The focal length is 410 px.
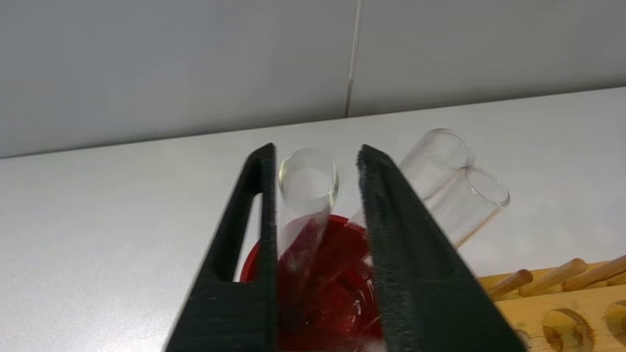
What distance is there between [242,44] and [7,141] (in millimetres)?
228

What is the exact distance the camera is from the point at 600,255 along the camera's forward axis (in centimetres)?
30.7

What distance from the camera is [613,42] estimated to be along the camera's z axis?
0.344m

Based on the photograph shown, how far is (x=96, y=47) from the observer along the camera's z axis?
269 millimetres

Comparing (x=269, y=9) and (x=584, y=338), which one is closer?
(x=584, y=338)

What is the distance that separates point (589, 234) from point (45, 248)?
415mm

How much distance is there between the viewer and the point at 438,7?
0.289 meters

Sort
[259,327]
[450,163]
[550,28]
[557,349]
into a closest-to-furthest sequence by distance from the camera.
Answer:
[259,327]
[450,163]
[557,349]
[550,28]

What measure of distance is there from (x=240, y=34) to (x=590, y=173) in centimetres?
29.6

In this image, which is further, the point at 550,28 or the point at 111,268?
the point at 550,28

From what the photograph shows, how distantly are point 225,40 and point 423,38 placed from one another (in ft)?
0.484

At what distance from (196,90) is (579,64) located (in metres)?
0.325

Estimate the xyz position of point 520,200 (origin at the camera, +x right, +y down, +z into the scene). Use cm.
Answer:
(16.1, 1.9, 32.9)

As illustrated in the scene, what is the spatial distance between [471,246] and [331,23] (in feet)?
0.629

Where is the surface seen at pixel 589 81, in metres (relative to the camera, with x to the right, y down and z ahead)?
(0.250, -0.086, 0.385)

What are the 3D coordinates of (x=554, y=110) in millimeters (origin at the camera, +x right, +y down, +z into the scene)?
(212, -58, 373)

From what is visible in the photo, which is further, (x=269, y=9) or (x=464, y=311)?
(x=269, y=9)

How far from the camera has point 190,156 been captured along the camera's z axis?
0.348 meters

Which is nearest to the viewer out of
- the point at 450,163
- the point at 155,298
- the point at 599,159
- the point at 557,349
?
the point at 450,163

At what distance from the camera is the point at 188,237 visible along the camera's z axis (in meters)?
0.311

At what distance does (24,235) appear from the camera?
0.311 metres

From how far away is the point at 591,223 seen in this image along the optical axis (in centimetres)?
31.9

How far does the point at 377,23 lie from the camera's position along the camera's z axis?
0.292 m
